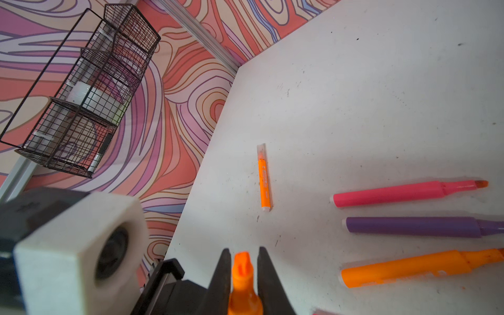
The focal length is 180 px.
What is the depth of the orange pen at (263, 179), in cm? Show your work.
Real size ≈ 13.4 cm
Endpoints: (260, 144), (266, 211)
Size in the image = √((266 - 260)² + (211 - 144)²) = 67 px
Distance = focal length × real size / size in the image = 180 × 13.4 / 67 = 36.0 cm
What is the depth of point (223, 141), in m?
0.539
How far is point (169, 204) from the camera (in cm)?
59.9
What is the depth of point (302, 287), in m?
0.219
